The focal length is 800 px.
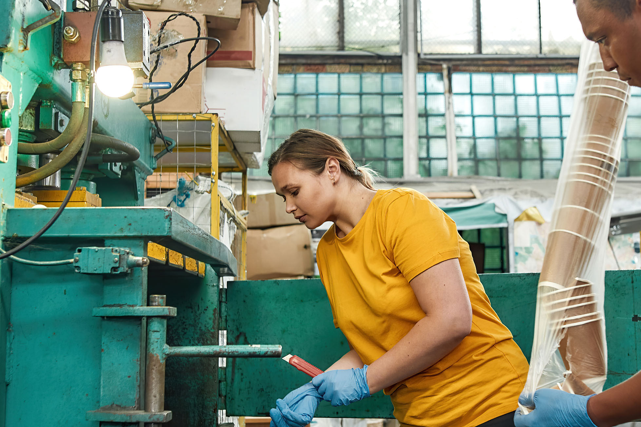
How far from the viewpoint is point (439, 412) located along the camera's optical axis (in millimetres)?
1684

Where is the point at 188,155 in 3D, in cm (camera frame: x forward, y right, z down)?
(426, -69, -31)

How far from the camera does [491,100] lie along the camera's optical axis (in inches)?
307

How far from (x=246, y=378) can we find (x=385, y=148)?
5891 mm

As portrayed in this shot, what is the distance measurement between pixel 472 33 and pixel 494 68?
0.42 metres

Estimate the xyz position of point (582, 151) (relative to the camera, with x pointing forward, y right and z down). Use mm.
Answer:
(1722, 581, -138)

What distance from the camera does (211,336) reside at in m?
1.90

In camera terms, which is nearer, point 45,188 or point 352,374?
point 352,374

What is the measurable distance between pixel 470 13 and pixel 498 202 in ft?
7.42

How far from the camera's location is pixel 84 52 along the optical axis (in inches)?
68.7

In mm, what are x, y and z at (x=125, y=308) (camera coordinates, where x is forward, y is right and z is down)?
(1325, -314, 154)

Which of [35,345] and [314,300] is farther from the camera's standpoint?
[314,300]

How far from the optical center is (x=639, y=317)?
184 cm

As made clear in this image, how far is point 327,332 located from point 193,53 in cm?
213

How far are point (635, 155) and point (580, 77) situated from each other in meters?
6.42

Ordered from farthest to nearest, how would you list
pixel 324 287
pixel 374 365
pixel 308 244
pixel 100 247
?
pixel 308 244 → pixel 324 287 → pixel 374 365 → pixel 100 247

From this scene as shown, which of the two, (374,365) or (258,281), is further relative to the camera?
(258,281)

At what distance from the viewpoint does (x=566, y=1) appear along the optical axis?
25.7 feet

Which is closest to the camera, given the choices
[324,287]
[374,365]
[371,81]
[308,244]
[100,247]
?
[100,247]

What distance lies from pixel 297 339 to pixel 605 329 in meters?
0.74

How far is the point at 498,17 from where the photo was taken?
7.87 m

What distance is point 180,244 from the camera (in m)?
1.56

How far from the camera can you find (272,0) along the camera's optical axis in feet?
14.7
